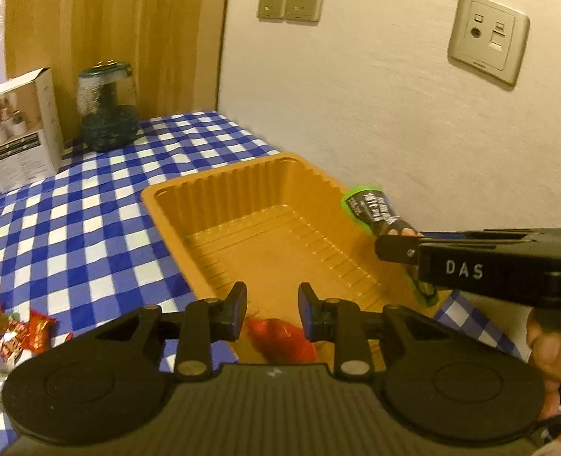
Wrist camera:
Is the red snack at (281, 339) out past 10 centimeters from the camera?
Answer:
Yes.
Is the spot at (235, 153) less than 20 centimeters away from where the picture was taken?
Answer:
No.
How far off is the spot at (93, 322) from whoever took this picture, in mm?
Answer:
Close to 211 millimeters.
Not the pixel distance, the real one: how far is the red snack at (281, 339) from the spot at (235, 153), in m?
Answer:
Just about 0.384 meters.
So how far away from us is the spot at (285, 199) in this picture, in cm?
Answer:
Roughly 38.7 centimeters.
